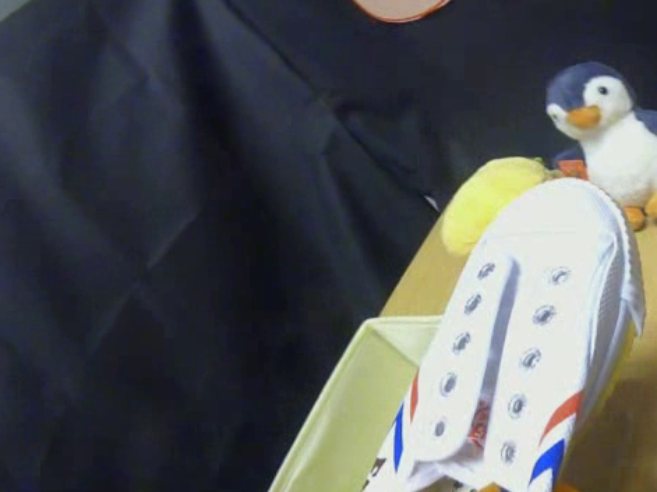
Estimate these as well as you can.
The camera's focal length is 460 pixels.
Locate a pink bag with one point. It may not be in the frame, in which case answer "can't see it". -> can't see it
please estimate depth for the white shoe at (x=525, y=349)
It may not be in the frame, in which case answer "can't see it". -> Roughly 12.6 centimeters
